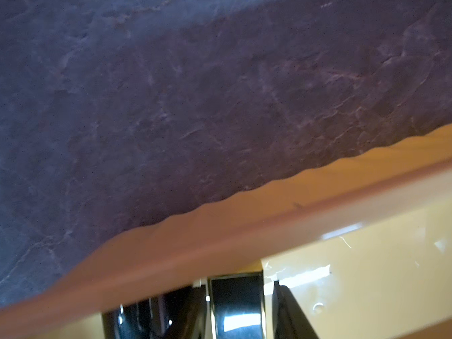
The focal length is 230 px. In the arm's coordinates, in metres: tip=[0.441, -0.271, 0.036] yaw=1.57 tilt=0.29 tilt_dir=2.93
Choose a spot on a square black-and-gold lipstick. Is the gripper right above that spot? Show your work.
Square black-and-gold lipstick: pixel (237, 315)
Spot straight below the gripper: (239, 297)
Offset right in the image ≈ -0.001 m
Offset up in the image ≈ -0.003 m
Image right, in the arm's axes = (cos(yaw), sin(yaw)) = (cos(1.57), sin(1.57)) = (0.001, 1.000)
Image up, in the arm's axes = (-sin(yaw), cos(yaw)) = (-1.000, 0.001)
Move = offset right × image right + offset up × image up = -0.001 × (0.001, 1.000) + (-0.003) × (-1.000, 0.001) = (0.003, -0.001) m
New position = tip + move = (0.441, -0.271) + (0.003, -0.001) = (0.444, -0.272) m
Length of the move = √(0.003² + (-0.001)²) = 0.003 m
Lined up (within 0.02 m)? 0.003 < 0.02, so yes
